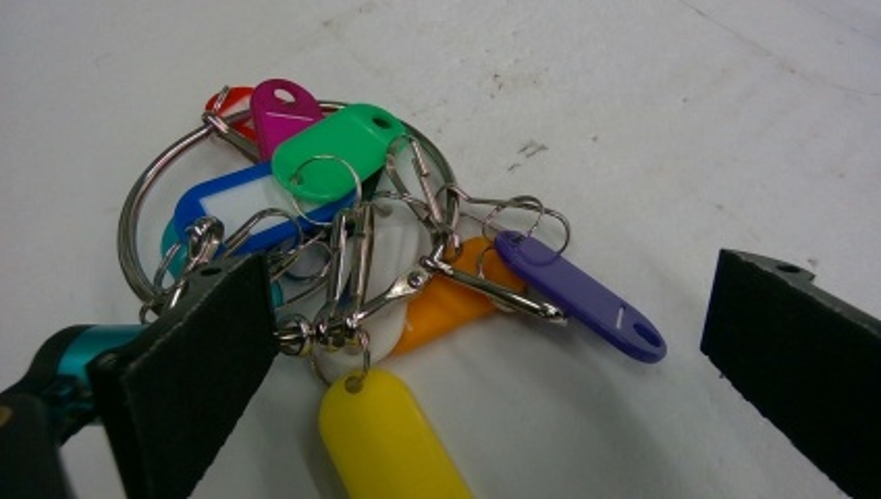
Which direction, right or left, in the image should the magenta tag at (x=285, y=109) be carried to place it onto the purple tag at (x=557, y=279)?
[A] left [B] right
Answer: B
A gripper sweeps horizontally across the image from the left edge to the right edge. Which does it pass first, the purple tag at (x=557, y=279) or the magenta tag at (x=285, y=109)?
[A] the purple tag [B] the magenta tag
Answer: B
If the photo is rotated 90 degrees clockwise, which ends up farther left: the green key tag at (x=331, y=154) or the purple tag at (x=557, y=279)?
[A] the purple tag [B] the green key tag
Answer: A
